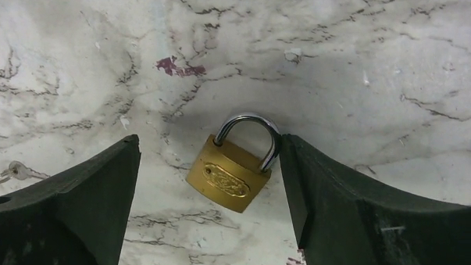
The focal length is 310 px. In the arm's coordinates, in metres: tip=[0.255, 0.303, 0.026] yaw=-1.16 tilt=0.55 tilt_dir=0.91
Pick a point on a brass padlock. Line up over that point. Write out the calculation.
Brass padlock: at (226, 173)
Spot straight below the gripper: (216, 136)
Offset right in the image ≈ 0.009 m
Offset up in the image ≈ -0.015 m
Image right, in the arm's axes = (cos(yaw), sin(yaw)) = (cos(-1.16), sin(-1.16)) = (0.399, -0.917)
Image up, in the arm's axes = (-sin(yaw), cos(yaw)) = (0.917, 0.399)
Move = offset right × image right + offset up × image up = 0.009 × (0.399, -0.917) + (-0.015) × (0.917, 0.399) = (-0.010, -0.014) m
Target = tip + move = (0.255, 0.303) + (-0.010, -0.014) = (0.245, 0.289) m
Length of the move = √((-0.010)² + (-0.014)²) = 0.017 m
Lined up before moving (within 0.02 m)? 0.017 < 0.02, so yes
